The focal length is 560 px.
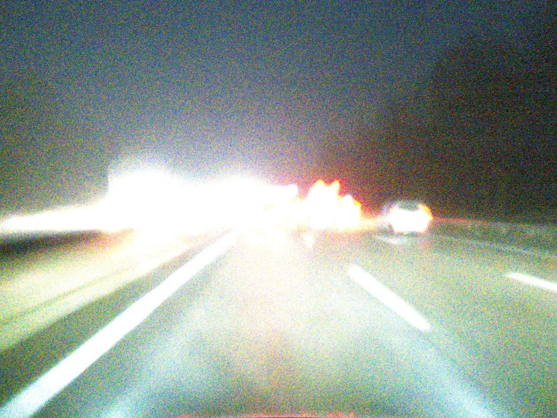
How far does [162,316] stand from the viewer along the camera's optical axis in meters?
7.94

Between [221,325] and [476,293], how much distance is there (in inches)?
206

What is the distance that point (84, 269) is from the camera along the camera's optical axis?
8761 millimetres

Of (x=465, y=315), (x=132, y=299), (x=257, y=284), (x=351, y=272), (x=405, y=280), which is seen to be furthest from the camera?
(x=351, y=272)

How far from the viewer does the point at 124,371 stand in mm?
5377

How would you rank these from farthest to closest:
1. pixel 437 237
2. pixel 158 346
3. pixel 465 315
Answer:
1. pixel 437 237
2. pixel 465 315
3. pixel 158 346

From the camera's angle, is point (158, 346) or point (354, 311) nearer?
point (158, 346)

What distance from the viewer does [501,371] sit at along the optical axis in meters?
5.45

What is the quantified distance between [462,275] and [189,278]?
634cm

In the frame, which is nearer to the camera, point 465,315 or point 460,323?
point 460,323

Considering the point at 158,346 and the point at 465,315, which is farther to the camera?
the point at 465,315

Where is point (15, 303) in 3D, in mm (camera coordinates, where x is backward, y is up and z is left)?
(-6354, -1015, 2960)

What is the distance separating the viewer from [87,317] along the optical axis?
783 cm

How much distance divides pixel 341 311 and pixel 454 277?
5.24m

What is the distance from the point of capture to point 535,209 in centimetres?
4826

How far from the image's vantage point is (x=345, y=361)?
5.78 meters

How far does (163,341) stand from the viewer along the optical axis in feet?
21.5

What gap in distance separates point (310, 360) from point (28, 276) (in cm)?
351

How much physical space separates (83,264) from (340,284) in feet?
17.4

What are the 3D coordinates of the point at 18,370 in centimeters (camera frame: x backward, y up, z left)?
(-538, -147, 248)

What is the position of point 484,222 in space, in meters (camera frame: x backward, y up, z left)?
(-47.31, -1.10, -17.39)

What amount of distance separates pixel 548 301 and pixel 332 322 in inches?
171

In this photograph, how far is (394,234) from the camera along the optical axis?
29.7m
